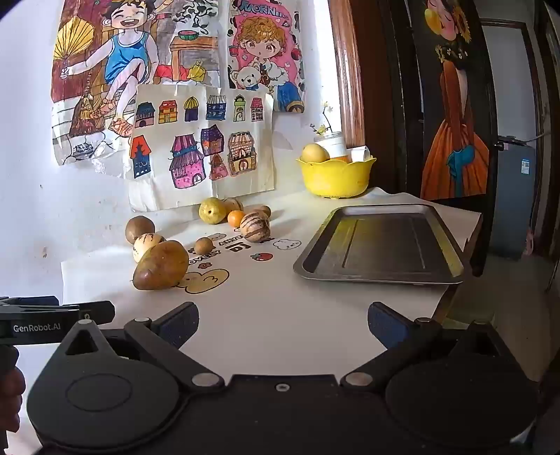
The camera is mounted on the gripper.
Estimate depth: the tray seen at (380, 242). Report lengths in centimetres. Looks like 36.9 cm.
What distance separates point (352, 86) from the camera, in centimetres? It's about 64.1 cm away.
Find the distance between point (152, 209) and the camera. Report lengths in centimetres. 45.7 cm, roughly.
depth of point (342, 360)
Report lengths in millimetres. I'd estimate 176 mm.
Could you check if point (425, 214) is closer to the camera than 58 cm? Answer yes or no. Yes
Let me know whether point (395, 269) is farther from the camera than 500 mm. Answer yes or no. No
